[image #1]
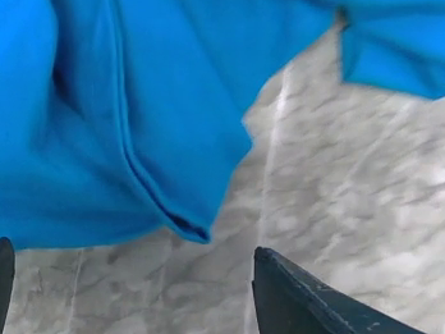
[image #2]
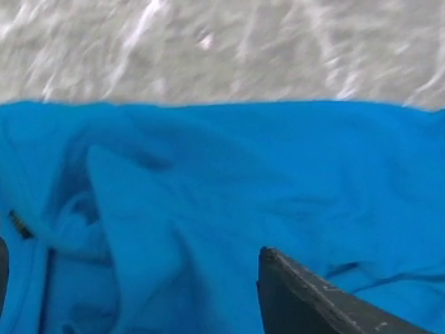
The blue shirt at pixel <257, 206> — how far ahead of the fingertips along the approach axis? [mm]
115 mm.
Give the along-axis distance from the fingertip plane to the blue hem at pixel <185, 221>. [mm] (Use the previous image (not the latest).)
30 mm.
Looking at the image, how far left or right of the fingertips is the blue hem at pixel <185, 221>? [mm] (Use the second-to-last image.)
18 mm right.
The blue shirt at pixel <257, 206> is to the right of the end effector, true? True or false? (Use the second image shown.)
True.
